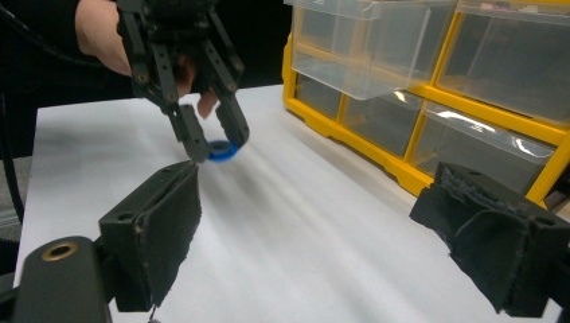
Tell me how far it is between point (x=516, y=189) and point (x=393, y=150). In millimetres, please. Around 134mm.
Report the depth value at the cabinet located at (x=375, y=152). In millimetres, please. Around 382mm.
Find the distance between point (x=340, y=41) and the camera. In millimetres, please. Around 266mm.
